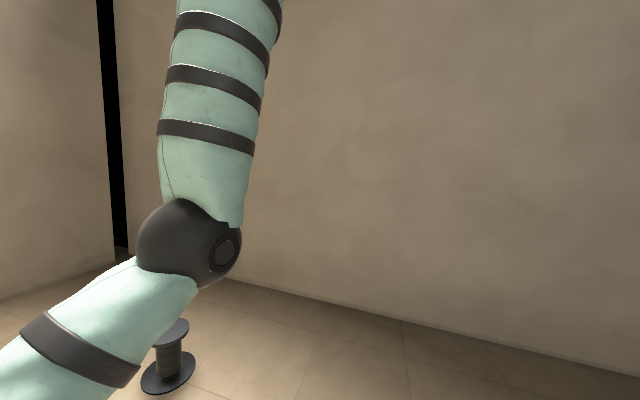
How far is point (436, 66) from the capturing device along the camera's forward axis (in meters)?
1.571

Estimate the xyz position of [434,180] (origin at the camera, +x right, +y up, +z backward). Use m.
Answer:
(0.842, 0.143, -1.680)

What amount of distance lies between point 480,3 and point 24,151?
3.362 m

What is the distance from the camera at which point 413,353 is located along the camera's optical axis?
1569mm

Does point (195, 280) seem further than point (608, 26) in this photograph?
No

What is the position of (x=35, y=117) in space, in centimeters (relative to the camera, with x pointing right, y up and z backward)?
(-216.4, 62.8, -173.8)

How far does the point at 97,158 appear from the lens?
2151 millimetres

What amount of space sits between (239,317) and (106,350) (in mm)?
1854

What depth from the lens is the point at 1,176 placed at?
1.618 metres

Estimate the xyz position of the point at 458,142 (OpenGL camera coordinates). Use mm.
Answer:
(973, 404, -1605)

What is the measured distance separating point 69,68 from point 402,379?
339.1 centimetres

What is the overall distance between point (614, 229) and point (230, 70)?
2340 mm

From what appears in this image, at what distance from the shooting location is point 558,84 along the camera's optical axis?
55.91 inches

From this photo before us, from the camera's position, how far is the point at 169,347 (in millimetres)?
1205

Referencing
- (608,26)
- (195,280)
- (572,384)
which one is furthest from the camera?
(572,384)

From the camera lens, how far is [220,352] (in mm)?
1442

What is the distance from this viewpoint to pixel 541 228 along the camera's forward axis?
1554 millimetres

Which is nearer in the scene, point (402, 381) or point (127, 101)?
point (402, 381)

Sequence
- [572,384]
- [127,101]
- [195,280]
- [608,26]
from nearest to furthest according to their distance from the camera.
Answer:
[195,280]
[608,26]
[572,384]
[127,101]

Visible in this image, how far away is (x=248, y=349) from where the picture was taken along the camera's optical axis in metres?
1.483

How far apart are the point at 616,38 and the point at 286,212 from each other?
2375 mm

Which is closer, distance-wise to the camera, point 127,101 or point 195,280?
point 195,280

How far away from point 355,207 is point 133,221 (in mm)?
2434
